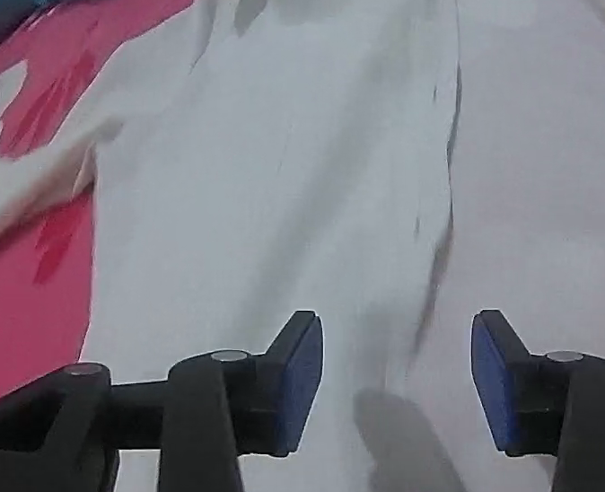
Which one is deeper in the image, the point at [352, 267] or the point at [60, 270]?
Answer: point at [60, 270]
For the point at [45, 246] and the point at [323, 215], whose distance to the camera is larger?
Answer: point at [45, 246]
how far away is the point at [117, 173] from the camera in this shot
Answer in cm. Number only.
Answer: 36.7
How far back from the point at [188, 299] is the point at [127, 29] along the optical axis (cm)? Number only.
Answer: 25.3
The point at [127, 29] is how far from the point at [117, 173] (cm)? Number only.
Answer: 21.9
